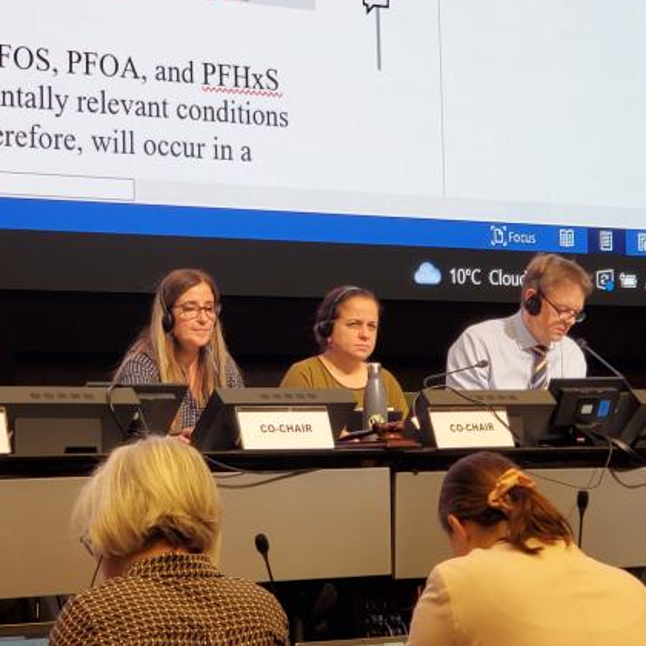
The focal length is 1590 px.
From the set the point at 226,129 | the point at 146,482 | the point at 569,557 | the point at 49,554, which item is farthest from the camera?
the point at 226,129

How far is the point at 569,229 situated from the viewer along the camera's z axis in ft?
18.4

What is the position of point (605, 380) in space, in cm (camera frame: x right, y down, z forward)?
(68, 14, 391)

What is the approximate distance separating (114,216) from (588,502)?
193 centimetres

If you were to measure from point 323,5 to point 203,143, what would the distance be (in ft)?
2.13

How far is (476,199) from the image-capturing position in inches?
215

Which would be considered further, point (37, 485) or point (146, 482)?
point (37, 485)

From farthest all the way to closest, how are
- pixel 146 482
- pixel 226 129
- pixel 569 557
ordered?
pixel 226 129
pixel 569 557
pixel 146 482

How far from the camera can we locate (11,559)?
303 centimetres

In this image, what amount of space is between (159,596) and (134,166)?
308cm

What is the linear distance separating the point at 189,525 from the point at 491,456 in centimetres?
63

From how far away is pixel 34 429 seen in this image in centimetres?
338

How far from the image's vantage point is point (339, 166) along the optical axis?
205 inches

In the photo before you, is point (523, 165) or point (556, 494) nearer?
point (556, 494)

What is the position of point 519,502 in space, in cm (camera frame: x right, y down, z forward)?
(29, 27, 240)

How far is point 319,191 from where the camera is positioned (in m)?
5.18

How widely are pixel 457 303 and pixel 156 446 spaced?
3.63m

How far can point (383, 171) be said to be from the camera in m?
5.29

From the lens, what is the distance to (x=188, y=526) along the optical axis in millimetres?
2006

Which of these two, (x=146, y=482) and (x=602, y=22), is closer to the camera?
(x=146, y=482)

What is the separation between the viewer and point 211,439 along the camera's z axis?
11.4 feet

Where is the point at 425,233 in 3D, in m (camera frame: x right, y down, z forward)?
(0.34, -0.30, 5.38)

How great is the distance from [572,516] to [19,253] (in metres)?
1.99
